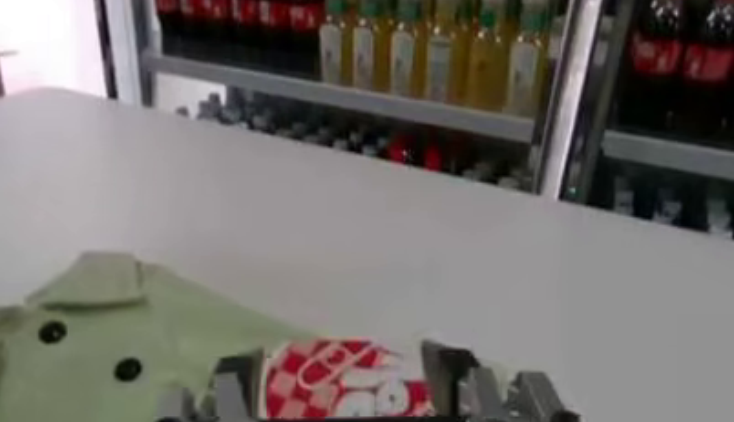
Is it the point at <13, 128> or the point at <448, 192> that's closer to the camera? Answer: point at <448, 192>
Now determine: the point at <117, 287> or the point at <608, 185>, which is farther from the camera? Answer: point at <608, 185>
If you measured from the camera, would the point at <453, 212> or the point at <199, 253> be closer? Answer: point at <199, 253>
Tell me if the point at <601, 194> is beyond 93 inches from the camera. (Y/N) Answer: N
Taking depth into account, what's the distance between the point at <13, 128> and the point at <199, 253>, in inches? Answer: 15.6
